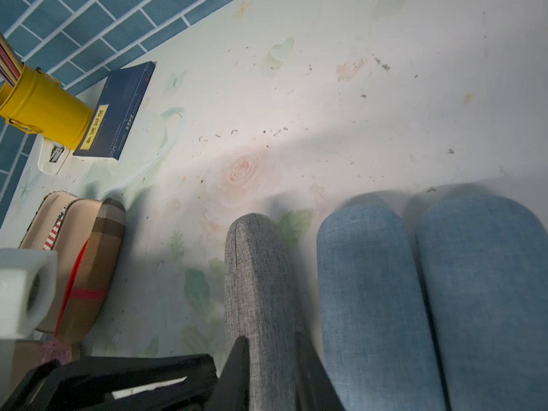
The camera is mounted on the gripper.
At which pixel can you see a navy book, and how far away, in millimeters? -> (116, 110), 425 mm
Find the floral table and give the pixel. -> (295, 107)
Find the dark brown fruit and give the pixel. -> No dark brown fruit in view, so I can't say.
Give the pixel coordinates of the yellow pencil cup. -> (42, 107)
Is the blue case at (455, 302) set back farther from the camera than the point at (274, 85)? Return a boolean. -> False
